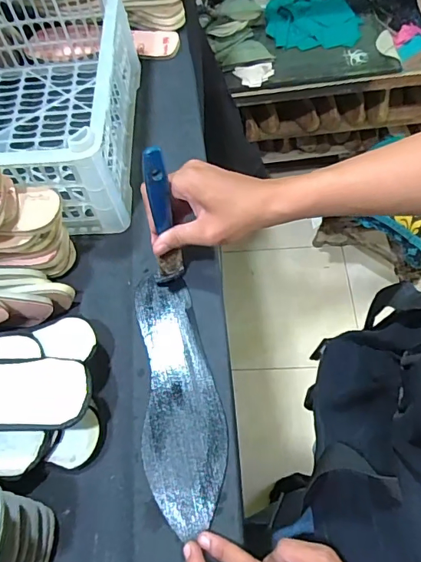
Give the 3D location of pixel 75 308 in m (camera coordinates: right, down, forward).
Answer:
(-0.150, 0.030, 0.492)

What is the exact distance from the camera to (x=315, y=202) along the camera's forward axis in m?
0.412

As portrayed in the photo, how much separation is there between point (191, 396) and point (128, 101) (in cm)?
40.8

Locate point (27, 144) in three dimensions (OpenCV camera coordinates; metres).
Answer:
(-0.253, -0.188, 0.597)

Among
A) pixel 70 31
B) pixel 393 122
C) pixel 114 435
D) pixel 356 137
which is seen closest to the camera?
pixel 114 435

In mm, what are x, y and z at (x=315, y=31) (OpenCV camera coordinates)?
(245, -581, 1013)

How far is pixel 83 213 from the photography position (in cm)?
52.4

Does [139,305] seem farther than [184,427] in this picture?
Yes

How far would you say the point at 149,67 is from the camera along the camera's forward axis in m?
0.652

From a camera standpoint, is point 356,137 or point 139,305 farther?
point 356,137

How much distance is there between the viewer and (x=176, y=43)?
0.656 meters

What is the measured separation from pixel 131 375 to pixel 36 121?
0.393 metres

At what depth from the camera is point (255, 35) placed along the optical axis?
1022 millimetres

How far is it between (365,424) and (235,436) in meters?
0.117

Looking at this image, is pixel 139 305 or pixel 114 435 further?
pixel 139 305

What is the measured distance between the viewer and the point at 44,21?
594mm

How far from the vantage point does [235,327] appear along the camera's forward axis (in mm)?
1350

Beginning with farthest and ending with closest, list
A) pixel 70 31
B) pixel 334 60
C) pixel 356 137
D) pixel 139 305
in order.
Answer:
pixel 356 137 > pixel 334 60 > pixel 70 31 > pixel 139 305

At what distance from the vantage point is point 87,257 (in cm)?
51.8

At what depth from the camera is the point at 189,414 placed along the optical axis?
1.443 feet

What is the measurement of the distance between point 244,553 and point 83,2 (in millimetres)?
657

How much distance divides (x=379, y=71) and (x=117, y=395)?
90.6 centimetres

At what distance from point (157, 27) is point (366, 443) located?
63.7cm
